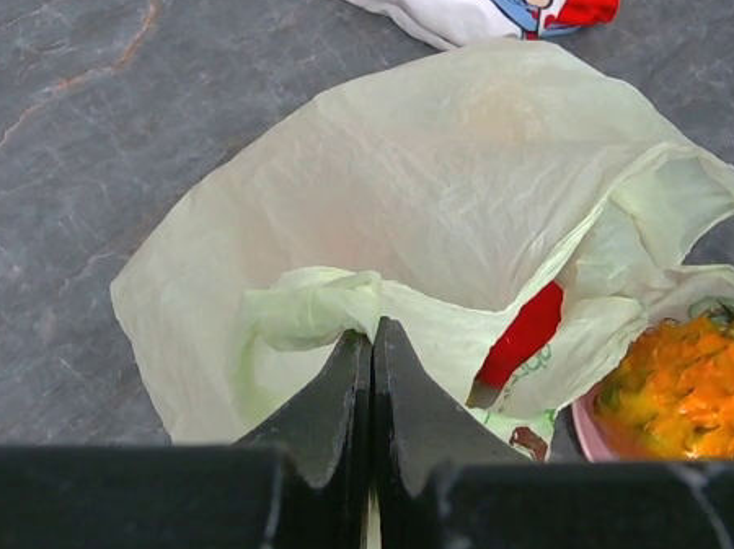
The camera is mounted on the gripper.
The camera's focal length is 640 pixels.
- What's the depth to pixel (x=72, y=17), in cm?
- around 50.4 centimeters
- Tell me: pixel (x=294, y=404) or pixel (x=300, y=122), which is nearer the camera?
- pixel (x=294, y=404)
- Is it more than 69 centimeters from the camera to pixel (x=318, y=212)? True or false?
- false
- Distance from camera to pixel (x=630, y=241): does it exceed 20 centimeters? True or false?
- true
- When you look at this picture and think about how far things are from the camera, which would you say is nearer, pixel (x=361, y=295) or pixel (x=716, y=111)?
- pixel (x=361, y=295)
